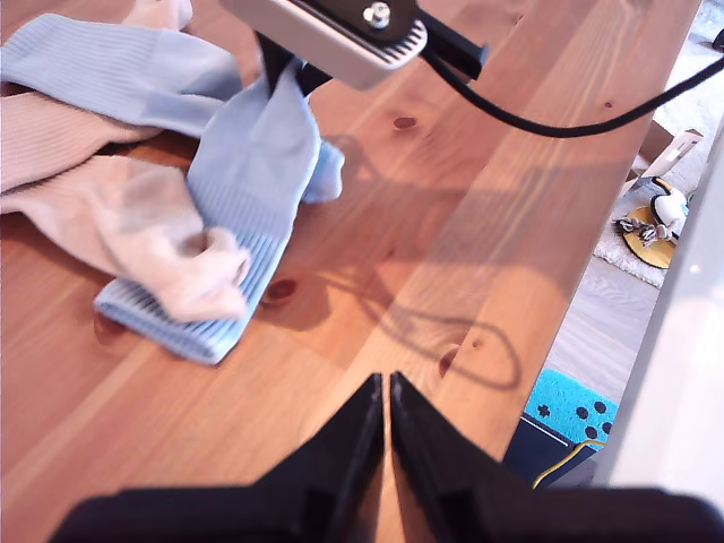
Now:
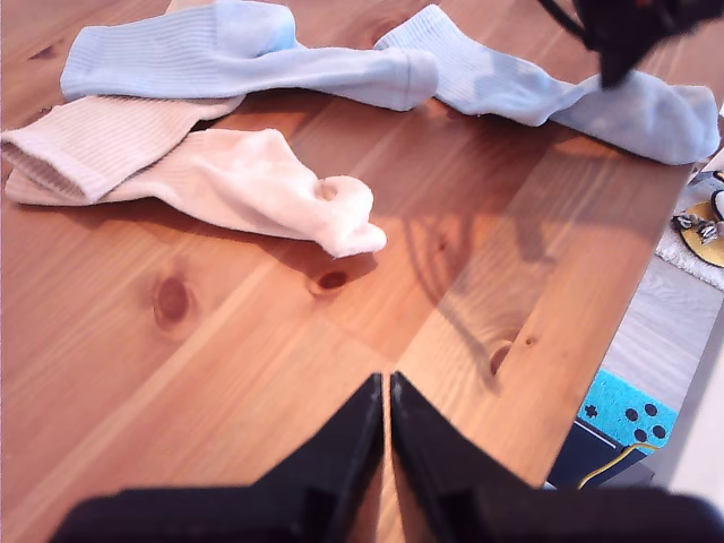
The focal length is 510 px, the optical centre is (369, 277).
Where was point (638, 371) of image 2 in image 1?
[587, 370]
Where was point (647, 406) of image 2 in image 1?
[596, 404]
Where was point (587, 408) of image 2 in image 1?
[540, 408]
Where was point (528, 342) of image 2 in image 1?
[475, 344]
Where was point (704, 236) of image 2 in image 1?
[645, 239]
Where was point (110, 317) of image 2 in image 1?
[46, 332]
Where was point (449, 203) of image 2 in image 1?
[397, 210]
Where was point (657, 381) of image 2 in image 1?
[605, 379]
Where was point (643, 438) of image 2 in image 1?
[593, 435]
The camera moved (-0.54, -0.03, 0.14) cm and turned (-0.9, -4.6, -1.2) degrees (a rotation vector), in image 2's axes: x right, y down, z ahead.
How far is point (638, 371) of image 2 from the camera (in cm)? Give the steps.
Match in image 1: (587, 370)
Lens distortion: small
With the camera's turn undone = (587, 370) rotated by (0.9, 4.6, 1.2) degrees = (635, 370)
Shift in x = 635 - 638 = -3 px, too small to triangulate
Depth by eye ~ 106.5 cm
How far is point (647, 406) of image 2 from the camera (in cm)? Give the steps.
Match in image 1: (596, 404)
Lens distortion: small
With the camera's turn undone = (596, 404) rotated by (0.9, 4.6, 1.2) degrees = (643, 406)
Shift in x = 643 - 647 = -4 px, too small to triangulate
Depth by eye ~ 101.8 cm
